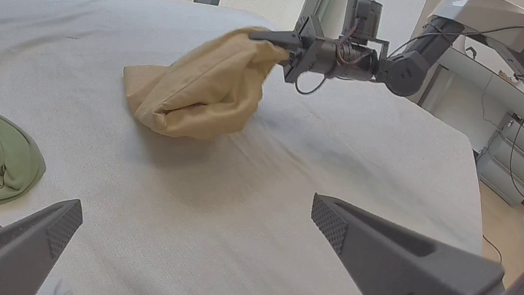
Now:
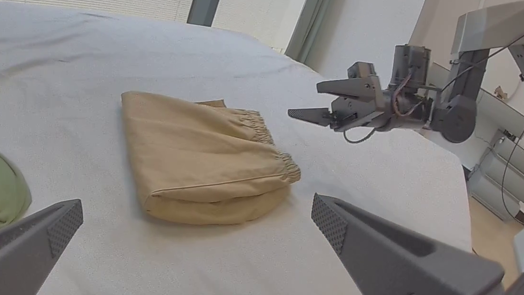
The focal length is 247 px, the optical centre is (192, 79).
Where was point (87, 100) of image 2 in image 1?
[97, 74]
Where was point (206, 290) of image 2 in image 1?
[224, 255]
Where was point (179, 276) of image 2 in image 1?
[195, 240]
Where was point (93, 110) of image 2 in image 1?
[104, 83]
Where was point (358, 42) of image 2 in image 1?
hidden
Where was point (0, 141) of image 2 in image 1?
[11, 113]
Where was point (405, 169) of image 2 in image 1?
[415, 145]
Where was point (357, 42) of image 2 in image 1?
hidden
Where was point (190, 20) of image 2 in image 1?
out of view
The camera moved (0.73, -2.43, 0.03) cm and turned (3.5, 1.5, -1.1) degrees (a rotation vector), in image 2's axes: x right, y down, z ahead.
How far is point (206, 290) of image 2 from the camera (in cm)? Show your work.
Match in image 1: (224, 255)
Lens distortion: too large to triangulate
Depth ~ 19.2 cm
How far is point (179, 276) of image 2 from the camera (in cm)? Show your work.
Match in image 1: (195, 240)
Lens distortion: too large to triangulate
Depth ~ 20.0 cm
